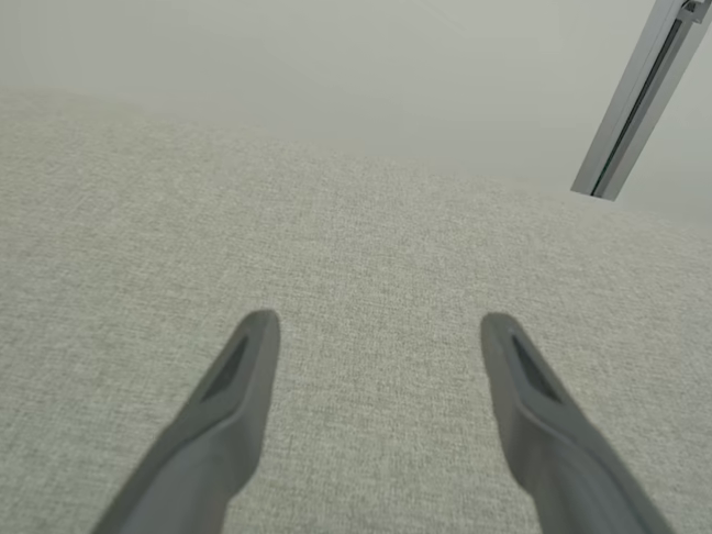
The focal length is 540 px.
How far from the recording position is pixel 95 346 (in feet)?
0.641

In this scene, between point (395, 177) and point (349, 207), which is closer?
point (349, 207)

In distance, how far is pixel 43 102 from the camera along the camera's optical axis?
0.390 meters

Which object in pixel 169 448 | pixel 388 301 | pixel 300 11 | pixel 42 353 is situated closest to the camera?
pixel 169 448

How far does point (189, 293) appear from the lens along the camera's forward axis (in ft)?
0.737

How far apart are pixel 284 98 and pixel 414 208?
0.428 metres

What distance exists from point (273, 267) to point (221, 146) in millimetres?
154

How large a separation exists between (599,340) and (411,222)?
0.120m

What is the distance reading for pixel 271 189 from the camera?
0.316 meters

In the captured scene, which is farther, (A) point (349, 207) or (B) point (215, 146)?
(B) point (215, 146)

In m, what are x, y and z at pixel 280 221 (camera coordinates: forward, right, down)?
(0.284, -0.038, -0.024)

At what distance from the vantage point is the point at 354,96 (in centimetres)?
68.1

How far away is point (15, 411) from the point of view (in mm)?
170

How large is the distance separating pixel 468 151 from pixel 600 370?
1.701 feet

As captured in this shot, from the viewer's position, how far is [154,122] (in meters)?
0.389

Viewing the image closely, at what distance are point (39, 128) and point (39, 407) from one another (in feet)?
0.780

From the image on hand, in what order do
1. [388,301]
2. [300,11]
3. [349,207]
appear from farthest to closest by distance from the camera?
[300,11], [349,207], [388,301]

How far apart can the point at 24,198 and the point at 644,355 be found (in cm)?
30.1

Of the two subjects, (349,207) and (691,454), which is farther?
(349,207)

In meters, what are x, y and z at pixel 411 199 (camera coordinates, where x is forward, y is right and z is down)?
(0.335, 0.036, -0.043)

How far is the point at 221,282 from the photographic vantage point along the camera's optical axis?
0.766 feet

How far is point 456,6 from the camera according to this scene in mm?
607

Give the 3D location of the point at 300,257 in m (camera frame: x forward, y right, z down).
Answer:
(0.257, -0.025, -0.005)
